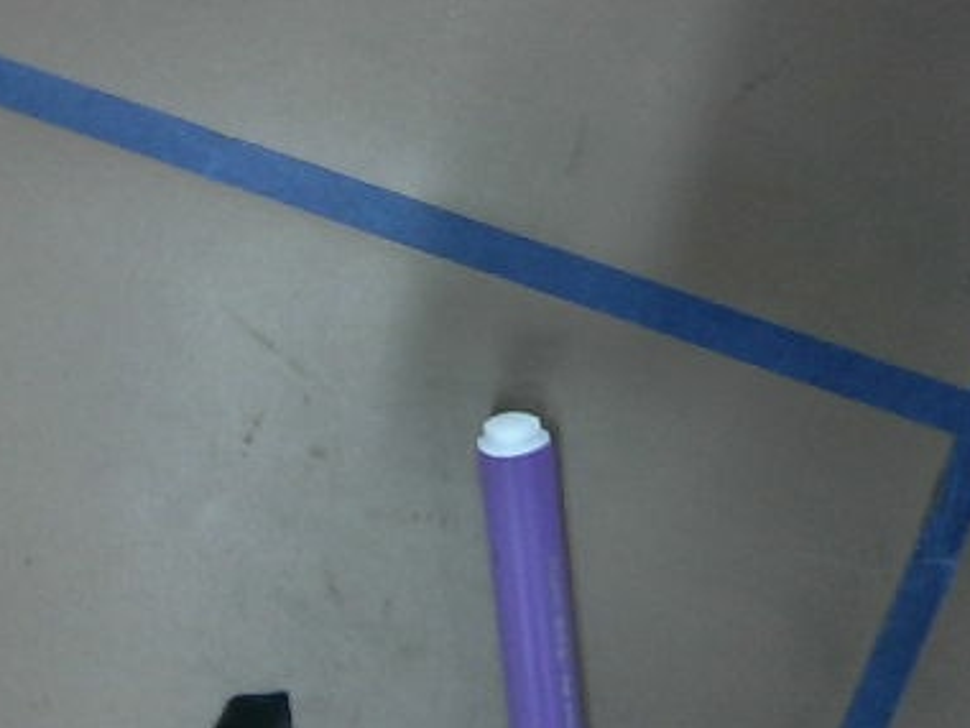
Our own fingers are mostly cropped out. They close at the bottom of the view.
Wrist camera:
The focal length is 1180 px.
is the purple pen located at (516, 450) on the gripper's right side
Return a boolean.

False

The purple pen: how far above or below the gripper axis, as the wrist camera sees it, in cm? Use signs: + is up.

+1.5

